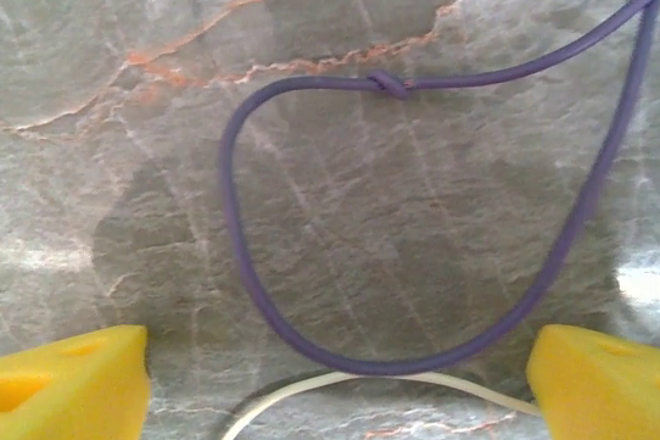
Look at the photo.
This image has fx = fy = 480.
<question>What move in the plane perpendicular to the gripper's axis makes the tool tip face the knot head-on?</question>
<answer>0.6 cm to the right and 5.1 cm up</answer>
